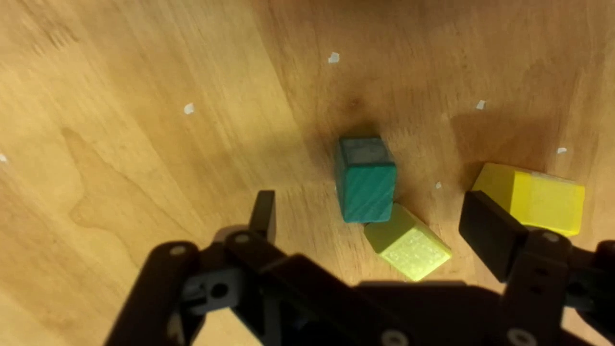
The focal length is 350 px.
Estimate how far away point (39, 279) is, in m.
0.236
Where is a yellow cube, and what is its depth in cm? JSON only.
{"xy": [539, 197], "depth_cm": 17.4}
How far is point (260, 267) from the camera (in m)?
0.097
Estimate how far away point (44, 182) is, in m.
0.199
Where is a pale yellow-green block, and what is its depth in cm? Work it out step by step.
Location: (404, 241)
Edges: (388, 262), (424, 224)
Size in the image = √((424 - 388)² + (262 - 224)²) = 52 px
Real size ≈ 2.9 cm
Depth = focal length × real size / size in the image = 350 × 2.9 / 52 = 19.5 cm
